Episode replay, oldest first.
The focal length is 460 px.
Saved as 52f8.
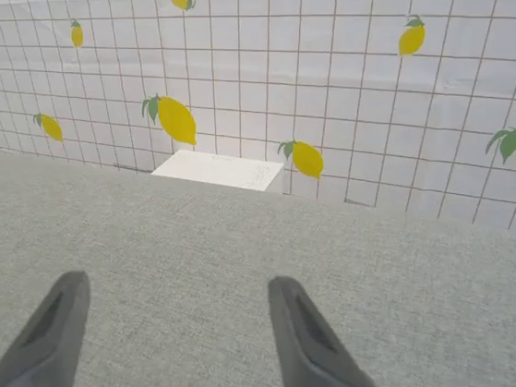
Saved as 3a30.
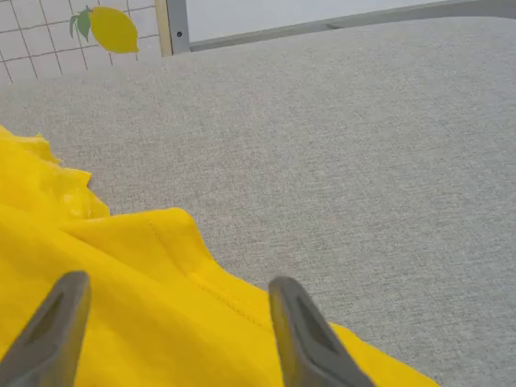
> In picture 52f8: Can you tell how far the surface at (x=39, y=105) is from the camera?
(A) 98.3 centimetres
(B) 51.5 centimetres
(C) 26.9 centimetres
(A)
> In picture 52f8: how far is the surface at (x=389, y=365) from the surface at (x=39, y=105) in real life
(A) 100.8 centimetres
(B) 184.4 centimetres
(A)
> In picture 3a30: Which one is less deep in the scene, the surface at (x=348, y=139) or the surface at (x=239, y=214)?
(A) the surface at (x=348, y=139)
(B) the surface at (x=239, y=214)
(B)
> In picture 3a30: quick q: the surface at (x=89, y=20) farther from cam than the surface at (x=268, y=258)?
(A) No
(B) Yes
(B)
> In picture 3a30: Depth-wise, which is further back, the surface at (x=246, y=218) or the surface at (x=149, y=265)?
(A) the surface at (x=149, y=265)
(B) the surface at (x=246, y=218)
(B)
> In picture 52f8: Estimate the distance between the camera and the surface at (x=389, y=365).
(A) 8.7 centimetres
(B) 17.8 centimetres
(B)
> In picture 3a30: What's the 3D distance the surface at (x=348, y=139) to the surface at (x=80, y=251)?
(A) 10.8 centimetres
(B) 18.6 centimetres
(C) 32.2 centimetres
(B)
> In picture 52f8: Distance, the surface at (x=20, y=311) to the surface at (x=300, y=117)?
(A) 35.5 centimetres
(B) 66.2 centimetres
(B)
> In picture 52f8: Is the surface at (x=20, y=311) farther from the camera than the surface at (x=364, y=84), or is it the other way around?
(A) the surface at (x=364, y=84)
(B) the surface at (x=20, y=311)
(A)
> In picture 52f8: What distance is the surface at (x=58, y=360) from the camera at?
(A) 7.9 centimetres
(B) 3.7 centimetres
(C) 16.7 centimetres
(A)
